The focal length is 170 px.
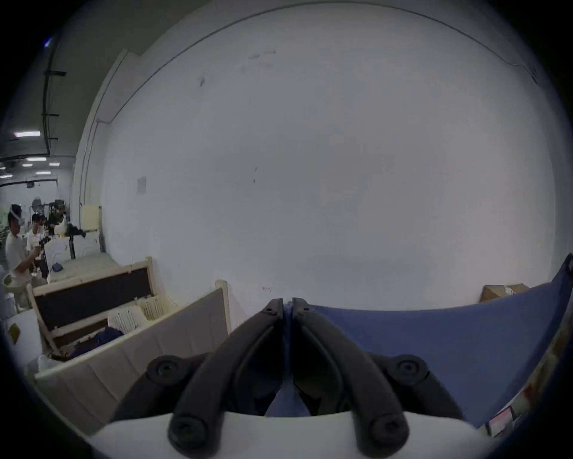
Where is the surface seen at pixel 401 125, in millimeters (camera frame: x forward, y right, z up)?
(554, 517, 472)

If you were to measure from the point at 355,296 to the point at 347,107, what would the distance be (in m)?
0.883

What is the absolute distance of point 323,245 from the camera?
2.421 ft

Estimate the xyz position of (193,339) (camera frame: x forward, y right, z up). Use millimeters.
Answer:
(632, -452, -530)

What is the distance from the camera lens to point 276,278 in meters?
0.829

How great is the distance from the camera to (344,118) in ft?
2.093

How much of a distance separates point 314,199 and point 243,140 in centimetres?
50.2

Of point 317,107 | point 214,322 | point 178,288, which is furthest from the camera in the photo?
point 178,288

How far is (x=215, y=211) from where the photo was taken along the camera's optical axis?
0.910 metres

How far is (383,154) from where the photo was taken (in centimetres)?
60.7

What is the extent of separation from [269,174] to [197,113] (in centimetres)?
78.9

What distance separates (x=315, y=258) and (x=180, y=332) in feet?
2.330

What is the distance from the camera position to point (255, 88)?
0.754 m

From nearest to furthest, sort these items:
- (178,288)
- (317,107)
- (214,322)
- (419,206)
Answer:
(419,206), (317,107), (214,322), (178,288)

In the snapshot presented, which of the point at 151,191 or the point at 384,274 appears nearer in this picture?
the point at 384,274

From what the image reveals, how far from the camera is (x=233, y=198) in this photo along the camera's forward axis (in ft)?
2.831

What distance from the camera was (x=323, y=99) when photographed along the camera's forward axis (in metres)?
0.654

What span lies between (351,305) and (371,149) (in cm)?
71.3

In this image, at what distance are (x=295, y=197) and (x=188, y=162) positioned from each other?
78.9cm

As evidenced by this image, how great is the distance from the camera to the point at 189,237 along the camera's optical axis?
1.005m

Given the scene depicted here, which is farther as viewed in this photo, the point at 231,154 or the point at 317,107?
the point at 231,154

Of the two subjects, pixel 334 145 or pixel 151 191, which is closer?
pixel 334 145

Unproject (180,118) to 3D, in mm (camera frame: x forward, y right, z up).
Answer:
(967, -835, 877)
